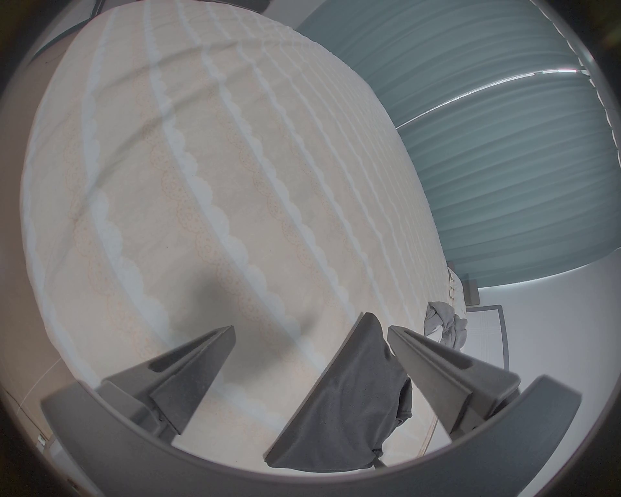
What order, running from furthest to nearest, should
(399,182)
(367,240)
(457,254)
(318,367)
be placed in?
(457,254), (399,182), (367,240), (318,367)

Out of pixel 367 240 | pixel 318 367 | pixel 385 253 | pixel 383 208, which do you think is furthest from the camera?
pixel 383 208

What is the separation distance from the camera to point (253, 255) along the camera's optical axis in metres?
0.138

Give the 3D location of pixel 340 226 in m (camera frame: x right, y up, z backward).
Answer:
(0.042, 0.031, -0.228)

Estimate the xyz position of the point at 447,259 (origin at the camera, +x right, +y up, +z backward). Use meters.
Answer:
(1.362, -0.101, -1.366)

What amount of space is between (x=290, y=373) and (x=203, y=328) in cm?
9.1

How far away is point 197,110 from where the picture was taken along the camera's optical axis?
117 millimetres

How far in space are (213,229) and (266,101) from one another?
0.648 ft

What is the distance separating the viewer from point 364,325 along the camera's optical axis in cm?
20.1

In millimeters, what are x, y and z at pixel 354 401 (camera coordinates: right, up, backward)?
(58, -198, -166)

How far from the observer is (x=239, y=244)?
132 millimetres

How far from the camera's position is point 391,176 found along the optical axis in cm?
46.0

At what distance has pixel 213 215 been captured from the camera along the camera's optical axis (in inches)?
4.77

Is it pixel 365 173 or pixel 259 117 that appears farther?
pixel 365 173

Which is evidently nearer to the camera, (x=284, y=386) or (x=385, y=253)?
(x=284, y=386)

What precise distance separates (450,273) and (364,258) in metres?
1.353

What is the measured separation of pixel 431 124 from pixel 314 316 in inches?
63.62

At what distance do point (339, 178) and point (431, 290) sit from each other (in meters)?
0.604

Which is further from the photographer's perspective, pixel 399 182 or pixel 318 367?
pixel 399 182

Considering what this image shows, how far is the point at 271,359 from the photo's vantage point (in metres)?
0.128

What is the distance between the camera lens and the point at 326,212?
213mm

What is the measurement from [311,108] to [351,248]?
25.8cm

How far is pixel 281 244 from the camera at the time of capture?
6.33 inches
